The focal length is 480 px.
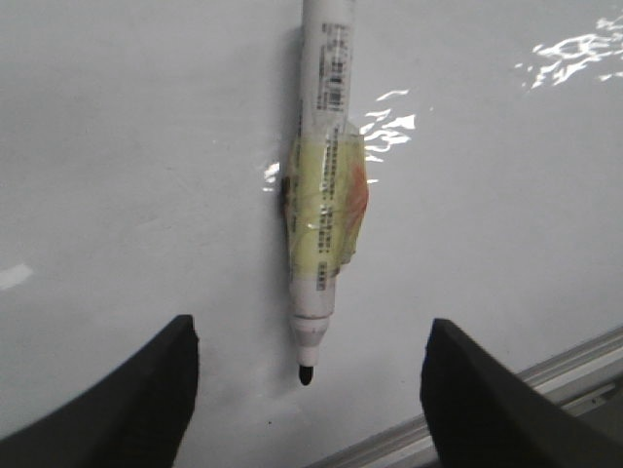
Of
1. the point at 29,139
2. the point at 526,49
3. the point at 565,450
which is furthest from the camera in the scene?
the point at 526,49

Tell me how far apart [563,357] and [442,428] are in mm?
129

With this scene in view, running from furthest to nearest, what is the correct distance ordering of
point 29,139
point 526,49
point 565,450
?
point 526,49, point 29,139, point 565,450

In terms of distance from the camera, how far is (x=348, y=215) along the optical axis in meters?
0.159

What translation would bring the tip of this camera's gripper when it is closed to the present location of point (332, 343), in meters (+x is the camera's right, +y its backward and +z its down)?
(0.008, -0.070, 0.017)

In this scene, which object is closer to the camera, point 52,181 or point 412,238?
point 52,181

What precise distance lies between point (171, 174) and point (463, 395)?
4.60 inches

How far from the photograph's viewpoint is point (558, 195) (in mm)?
193

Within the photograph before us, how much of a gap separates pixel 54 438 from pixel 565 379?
0.200 meters

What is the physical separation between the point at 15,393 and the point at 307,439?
0.107 m

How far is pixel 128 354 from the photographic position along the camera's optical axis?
0.565ft

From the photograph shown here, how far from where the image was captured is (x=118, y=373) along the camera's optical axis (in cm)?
8.4

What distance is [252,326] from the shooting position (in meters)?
0.178

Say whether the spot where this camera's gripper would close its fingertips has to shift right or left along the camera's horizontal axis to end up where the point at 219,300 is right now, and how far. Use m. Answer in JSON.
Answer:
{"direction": "left", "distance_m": 0.033}

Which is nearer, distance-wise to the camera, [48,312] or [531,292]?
[48,312]

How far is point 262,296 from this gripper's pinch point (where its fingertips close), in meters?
0.064

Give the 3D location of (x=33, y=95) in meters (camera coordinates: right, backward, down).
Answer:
(-0.089, -0.154, -0.038)

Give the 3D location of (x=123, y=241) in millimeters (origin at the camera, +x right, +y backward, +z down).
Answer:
(-65, -166, 9)

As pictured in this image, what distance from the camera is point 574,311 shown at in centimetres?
20.3

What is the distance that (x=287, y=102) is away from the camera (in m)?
0.169

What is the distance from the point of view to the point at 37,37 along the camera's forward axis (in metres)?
0.152

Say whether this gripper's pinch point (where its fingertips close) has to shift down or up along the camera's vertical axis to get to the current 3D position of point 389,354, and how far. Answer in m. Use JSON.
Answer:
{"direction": "down", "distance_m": 0.022}

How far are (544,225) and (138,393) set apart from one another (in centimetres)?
16.9

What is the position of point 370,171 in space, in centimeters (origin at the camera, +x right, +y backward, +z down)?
(2.2, -17.8, -1.6)

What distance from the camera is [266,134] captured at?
6.64 inches

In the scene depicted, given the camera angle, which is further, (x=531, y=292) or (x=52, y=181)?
(x=531, y=292)

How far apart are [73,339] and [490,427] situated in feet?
0.469
